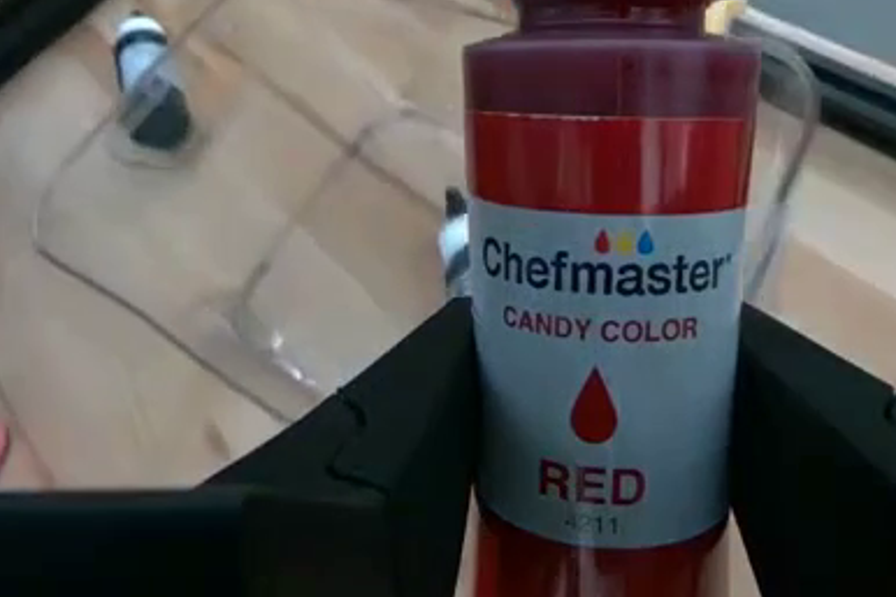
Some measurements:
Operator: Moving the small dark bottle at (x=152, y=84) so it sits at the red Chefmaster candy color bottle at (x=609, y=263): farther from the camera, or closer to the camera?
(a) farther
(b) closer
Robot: (b)
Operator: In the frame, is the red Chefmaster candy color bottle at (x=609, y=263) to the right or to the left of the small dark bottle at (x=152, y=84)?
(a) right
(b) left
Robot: (a)
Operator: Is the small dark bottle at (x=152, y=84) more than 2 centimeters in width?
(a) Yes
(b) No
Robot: (a)
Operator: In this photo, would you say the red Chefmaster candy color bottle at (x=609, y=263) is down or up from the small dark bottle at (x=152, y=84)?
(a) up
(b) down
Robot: (b)
